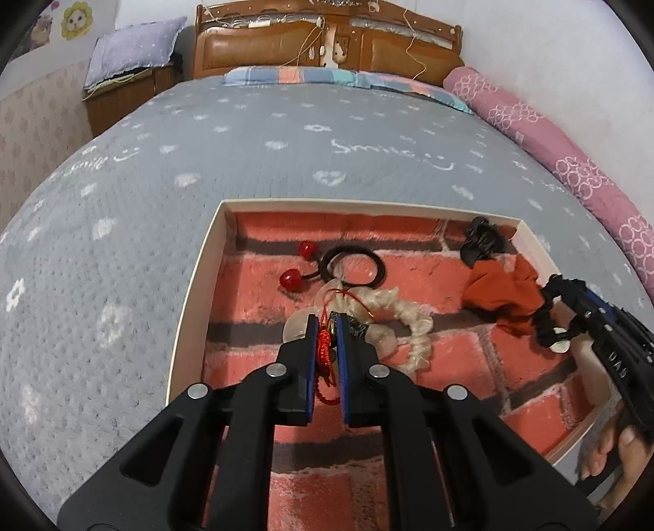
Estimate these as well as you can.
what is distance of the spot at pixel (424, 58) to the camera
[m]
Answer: 1.148 metres
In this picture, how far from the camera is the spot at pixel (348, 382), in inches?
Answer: 2.9 inches
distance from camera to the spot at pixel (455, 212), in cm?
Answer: 22.7 centimetres
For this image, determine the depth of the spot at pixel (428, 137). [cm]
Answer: 53.0 centimetres
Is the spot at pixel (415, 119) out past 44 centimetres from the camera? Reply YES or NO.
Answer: YES
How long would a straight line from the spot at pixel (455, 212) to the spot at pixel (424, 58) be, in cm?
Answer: 163.9 centimetres
